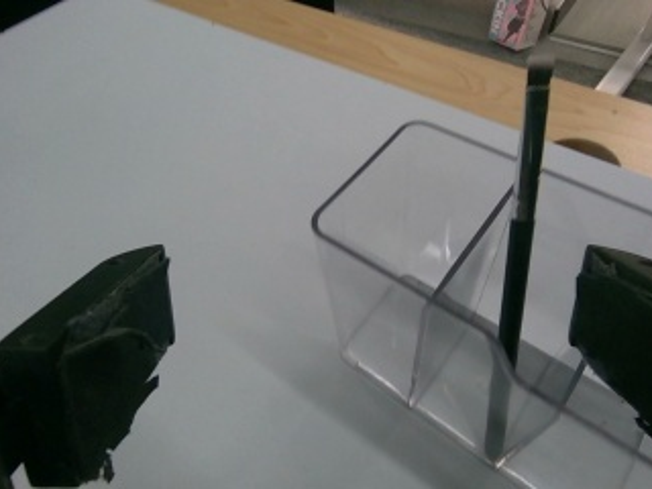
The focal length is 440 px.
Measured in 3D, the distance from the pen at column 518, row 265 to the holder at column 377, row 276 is 0.05 m.
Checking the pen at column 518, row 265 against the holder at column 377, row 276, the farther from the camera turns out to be the pen.
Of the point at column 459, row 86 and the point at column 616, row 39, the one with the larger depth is the point at column 616, row 39.
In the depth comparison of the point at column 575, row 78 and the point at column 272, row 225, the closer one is the point at column 272, row 225.
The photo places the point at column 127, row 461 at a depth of 0.20 m.
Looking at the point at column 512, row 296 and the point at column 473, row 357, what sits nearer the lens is the point at column 473, row 357.
